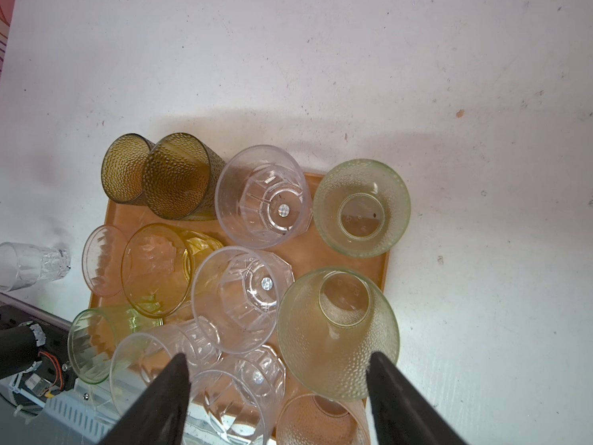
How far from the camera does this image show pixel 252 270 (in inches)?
12.10

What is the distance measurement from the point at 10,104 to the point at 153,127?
1.184ft

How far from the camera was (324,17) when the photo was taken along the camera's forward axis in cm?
31.7

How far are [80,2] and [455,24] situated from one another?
0.583 meters

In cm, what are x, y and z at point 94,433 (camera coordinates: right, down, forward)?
(-28.3, 27.6, 35.7)

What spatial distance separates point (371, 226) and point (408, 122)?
10.9 cm

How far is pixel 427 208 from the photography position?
0.915 ft

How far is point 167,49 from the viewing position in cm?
37.2

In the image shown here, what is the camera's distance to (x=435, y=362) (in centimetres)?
26.9

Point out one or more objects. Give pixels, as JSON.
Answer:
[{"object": "pale frosted green glass", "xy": [337, 332]}]

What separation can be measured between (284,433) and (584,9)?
0.434 m

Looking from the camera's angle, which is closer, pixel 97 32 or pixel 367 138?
pixel 367 138

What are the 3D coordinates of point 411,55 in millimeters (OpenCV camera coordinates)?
(121, -166, 291)

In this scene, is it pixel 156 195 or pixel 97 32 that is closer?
pixel 156 195

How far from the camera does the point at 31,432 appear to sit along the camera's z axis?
38.8cm

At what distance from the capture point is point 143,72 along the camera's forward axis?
38.0 centimetres

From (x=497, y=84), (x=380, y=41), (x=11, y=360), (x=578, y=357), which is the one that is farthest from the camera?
(x=11, y=360)

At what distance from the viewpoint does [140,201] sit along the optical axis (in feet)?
0.902
